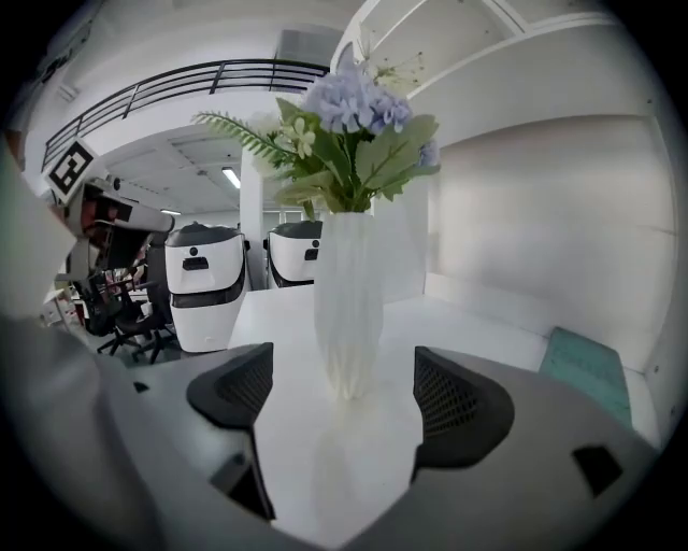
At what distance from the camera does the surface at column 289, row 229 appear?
101.0 cm.
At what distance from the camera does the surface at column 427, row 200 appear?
46.7 cm.
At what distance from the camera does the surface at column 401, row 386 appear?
18.4 cm.
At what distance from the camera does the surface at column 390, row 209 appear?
41.1 cm.
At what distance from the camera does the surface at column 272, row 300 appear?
48.9 cm.
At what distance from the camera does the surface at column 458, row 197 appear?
43.3 cm.
